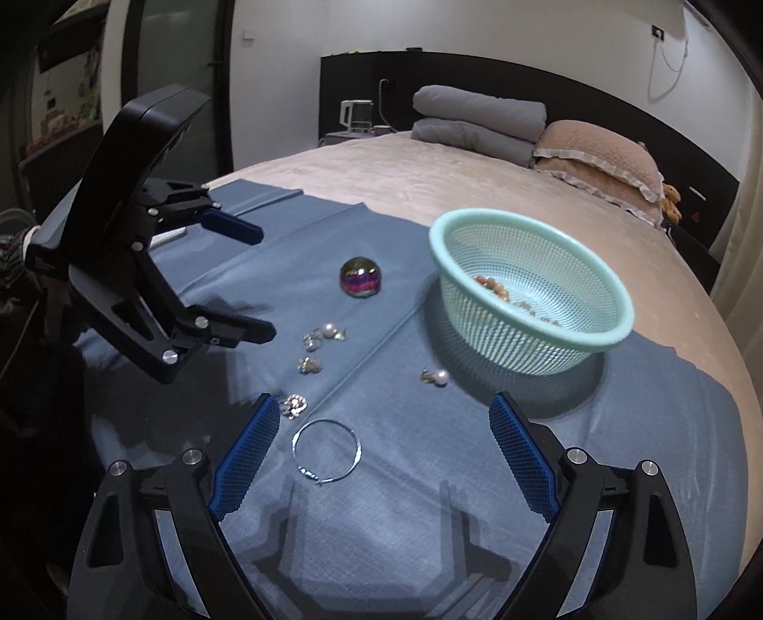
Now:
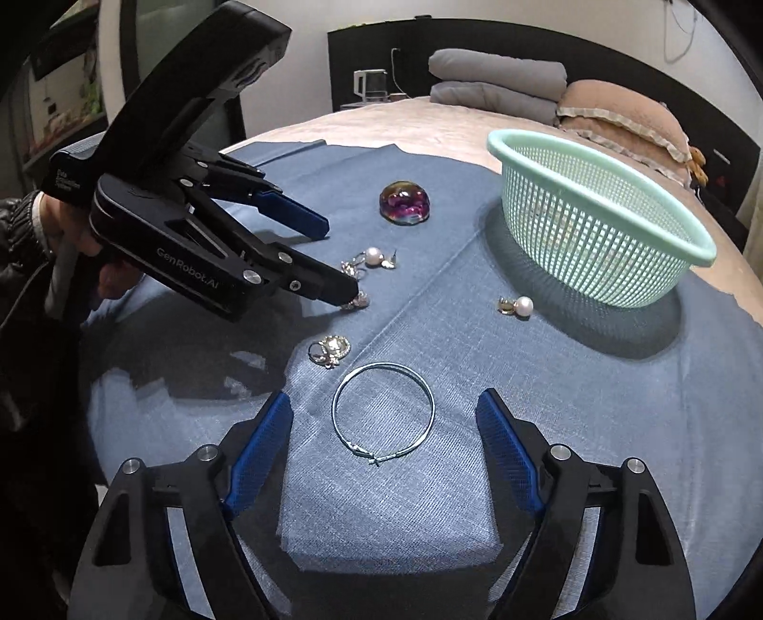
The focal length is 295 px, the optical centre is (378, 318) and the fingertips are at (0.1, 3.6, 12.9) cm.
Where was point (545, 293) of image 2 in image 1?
[465, 363]
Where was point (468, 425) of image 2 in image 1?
[383, 464]
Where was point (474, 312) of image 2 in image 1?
[401, 380]
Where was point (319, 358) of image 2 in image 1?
[285, 412]
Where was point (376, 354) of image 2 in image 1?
[324, 411]
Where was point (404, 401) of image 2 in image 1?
[340, 445]
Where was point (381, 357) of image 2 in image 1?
[327, 413]
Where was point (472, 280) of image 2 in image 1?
[405, 352]
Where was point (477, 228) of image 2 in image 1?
[418, 302]
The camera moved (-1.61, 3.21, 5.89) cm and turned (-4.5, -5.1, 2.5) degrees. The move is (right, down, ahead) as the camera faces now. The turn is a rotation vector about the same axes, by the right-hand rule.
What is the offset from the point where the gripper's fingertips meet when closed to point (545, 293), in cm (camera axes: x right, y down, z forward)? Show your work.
Same point in image 1: (465, 363)
Lens distortion: too large to triangulate
Depth ≈ 16.9 cm
Right of the camera ≈ 10.9 cm
Down from the camera ≈ -1.6 cm
Offset = (right, down, depth) - fingertips = (10.9, -1.6, 16.9) - (0.1, 3.6, 12.9) = (10.8, -5.2, 4.0) cm
If I closed now, would that point be between the fingertips? no
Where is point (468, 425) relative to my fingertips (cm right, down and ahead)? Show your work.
Same point in image 1: (383, 464)
Lens distortion: too large to triangulate
Depth ≈ 11.4 cm
Right of the camera ≈ 3.8 cm
Down from the camera ≈ 4.5 cm
Offset = (right, down, depth) - fingertips = (3.8, 4.5, 11.4) - (0.1, 3.6, 12.9) = (3.7, 0.9, -1.5) cm
If I closed now, would that point be between the fingertips? maybe
